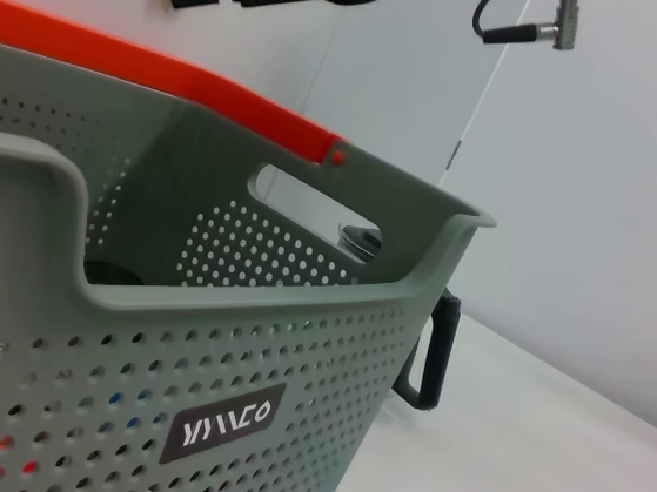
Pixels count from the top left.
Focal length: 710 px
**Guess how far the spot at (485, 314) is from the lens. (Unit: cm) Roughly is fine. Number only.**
96

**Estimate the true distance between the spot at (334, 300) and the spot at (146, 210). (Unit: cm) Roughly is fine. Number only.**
27

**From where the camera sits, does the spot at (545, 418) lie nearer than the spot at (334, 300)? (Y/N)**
N

